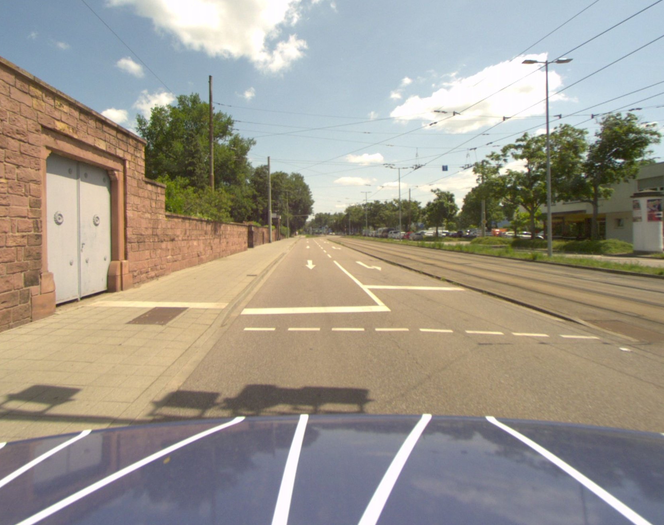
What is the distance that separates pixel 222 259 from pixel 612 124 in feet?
99.4

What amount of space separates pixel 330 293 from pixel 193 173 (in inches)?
1094

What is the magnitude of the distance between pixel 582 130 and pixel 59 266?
35.2 m

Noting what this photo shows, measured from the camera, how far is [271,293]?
9.89m

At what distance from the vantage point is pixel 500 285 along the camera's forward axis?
11.8m

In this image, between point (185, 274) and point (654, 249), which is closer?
point (185, 274)

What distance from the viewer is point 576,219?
144 feet

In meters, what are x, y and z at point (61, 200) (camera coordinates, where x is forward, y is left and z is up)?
(6.49, 5.22, 1.18)

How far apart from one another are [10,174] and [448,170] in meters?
21.0

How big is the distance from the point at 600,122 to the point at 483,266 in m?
20.3

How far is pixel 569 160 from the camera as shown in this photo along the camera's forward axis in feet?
95.5

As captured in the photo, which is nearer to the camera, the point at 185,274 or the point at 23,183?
the point at 23,183

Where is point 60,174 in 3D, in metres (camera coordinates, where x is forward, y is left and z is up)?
(6.44, 5.23, 1.68)

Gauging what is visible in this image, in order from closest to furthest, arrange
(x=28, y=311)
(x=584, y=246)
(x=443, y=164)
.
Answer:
(x=28, y=311)
(x=443, y=164)
(x=584, y=246)

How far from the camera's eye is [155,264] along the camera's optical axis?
1026cm

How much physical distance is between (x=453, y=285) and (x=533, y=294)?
2216 mm

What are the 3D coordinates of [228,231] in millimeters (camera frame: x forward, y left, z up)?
(20008, 5956, 1756)

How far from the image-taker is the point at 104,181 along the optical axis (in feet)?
25.8

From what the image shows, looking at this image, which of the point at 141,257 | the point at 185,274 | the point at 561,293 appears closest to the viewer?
the point at 141,257

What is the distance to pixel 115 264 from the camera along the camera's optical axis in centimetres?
823

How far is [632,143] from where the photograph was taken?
91.8 ft

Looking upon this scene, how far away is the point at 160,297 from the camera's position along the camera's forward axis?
330 inches

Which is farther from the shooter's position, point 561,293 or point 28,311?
point 561,293
